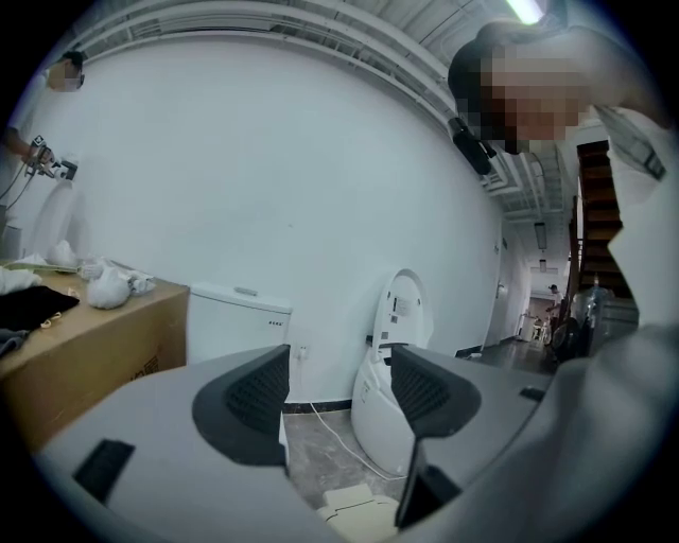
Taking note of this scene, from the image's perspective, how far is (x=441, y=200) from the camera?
3.829 ft

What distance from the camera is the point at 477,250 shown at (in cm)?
146.9

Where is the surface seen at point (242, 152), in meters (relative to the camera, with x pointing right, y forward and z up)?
(-0.478, 0.607, 0.580)

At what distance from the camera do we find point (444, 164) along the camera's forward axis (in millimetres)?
1204

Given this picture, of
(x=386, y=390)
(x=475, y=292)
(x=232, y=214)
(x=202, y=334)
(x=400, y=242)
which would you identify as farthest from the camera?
(x=475, y=292)

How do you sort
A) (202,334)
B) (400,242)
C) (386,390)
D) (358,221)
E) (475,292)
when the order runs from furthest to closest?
1. (475,292)
2. (400,242)
3. (358,221)
4. (386,390)
5. (202,334)

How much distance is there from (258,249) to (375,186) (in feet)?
2.46

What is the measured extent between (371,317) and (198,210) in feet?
3.44

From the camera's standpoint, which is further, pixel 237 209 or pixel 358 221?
pixel 358 221

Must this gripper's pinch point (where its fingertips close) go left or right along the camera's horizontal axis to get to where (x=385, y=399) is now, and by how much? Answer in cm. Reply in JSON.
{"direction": "right", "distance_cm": 18.2}

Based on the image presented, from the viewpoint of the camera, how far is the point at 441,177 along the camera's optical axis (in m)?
1.18

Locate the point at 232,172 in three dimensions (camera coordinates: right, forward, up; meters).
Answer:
(-0.503, 0.600, 0.462)

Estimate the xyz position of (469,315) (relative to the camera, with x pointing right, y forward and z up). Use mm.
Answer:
(1409, 1438, -493)

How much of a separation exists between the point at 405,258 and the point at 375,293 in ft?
1.06

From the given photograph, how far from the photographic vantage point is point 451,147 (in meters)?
1.29

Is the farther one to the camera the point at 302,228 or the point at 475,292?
the point at 475,292

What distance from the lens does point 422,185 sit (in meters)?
1.07

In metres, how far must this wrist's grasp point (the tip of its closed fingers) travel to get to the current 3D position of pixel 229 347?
0.56

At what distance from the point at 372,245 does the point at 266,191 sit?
623 millimetres

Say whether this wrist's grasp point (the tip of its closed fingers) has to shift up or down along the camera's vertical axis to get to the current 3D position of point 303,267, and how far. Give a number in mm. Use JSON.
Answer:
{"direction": "up", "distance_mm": 66}

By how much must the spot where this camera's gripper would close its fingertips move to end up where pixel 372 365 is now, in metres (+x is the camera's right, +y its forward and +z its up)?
(0.154, 0.608, -0.418)

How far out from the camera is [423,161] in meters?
1.08

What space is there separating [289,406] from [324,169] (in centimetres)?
134.2

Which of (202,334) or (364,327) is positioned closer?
(202,334)

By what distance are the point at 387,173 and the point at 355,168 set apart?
240 mm

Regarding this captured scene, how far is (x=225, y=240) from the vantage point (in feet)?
2.01

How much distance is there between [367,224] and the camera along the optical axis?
2.897 ft
